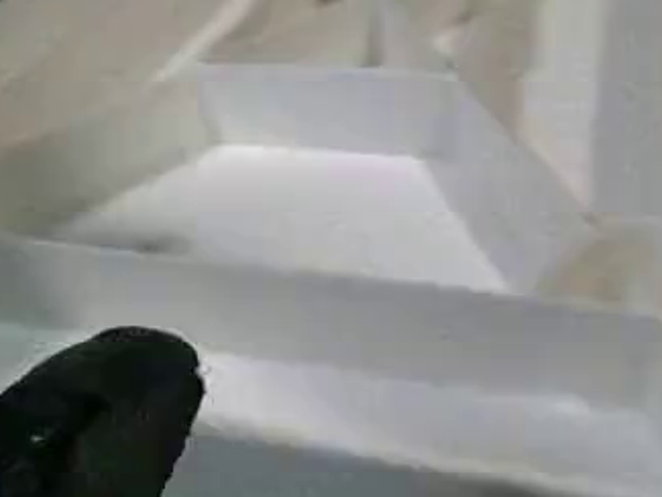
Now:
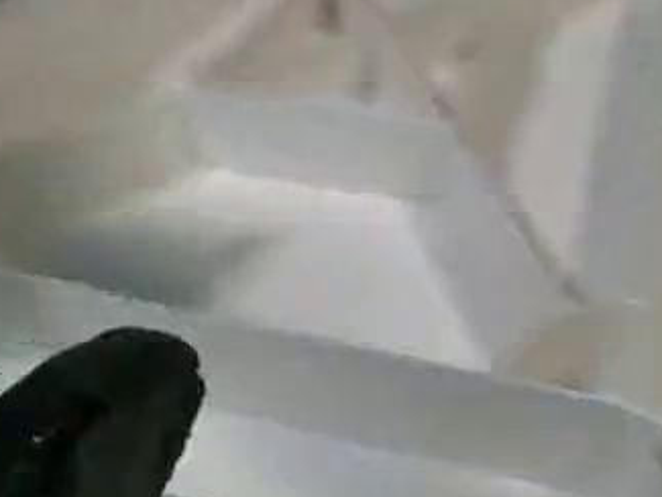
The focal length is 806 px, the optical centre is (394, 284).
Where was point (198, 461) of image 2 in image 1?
[253, 395]
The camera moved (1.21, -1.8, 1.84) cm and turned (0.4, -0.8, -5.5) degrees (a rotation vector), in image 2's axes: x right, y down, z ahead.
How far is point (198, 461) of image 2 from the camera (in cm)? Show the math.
Same point in image 1: (253, 395)
Lens distortion: small
Corrected for the turn = (253, 395) rotated by (-0.4, 0.8, 5.5) degrees = (254, 387)
Disparity in y = 387 − 461 = -74 px
Pixels from centre = 387 − 284 = 103 px
Depth = (focal length × move down − pixels from centre × move ahead) ÷ disparity = (806 × (-1.8) − 103 × 1.84) ÷ (-74) = (-1450.8 − 189.52) ÷ (-74) = -1640.32 ÷ (-74) = 22.2 cm
